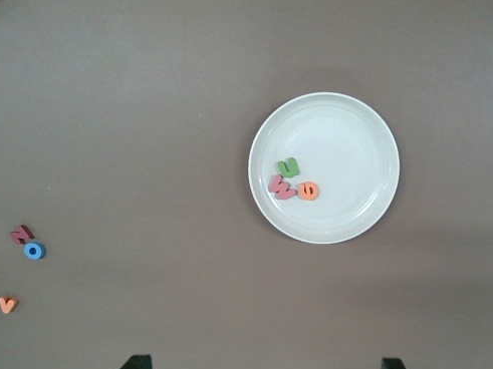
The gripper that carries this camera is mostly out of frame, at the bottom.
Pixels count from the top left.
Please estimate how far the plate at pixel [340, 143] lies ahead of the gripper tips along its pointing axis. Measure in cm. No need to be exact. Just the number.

37

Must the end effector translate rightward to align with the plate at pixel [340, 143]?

Yes.

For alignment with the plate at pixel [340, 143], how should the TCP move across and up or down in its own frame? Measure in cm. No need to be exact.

7 right / 13 up

